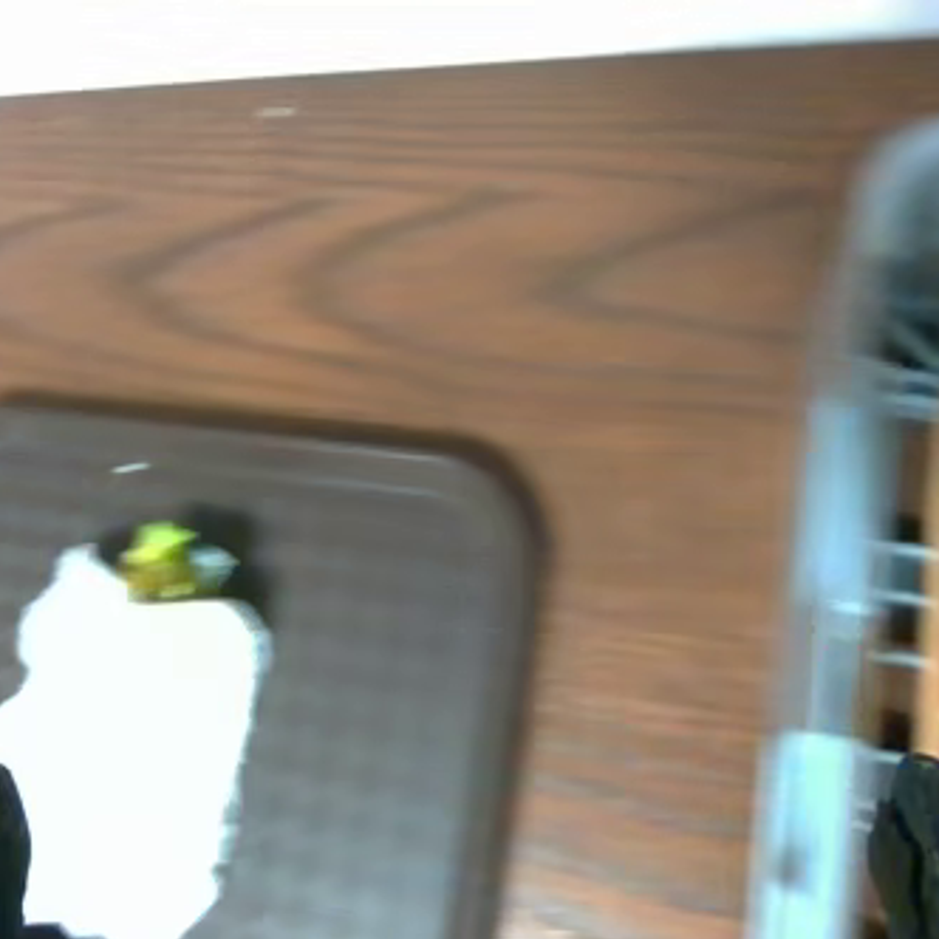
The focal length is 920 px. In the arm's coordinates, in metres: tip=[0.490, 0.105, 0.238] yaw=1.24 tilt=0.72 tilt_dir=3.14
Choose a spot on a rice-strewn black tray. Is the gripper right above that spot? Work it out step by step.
Rice-strewn black tray: at (346, 931)
Going straight down, the gripper lands at: (628, 770)
Error right in the image ≈ -0.104 m
Error up in the image ≈ -0.058 m
Image right, in the arm's axes = (cos(yaw), sin(yaw)) = (cos(1.24), sin(1.24)) = (0.325, 0.946)
Image up, in the arm's axes = (-sin(yaw), cos(yaw)) = (-0.946, 0.325)
Move = error right × image right + error up × image up = -0.104 × (0.325, 0.946) + (-0.058) × (-0.946, 0.325) = (0.021, -0.117) m
Target = tip + move = (0.490, 0.105) + (0.021, -0.117) = (0.511, -0.012) m
Length of the move = √(0.021² + (-0.117)²) = 0.119 m
Lined up (within 0.02 m)? 0.119 ≥ 0.02, so no
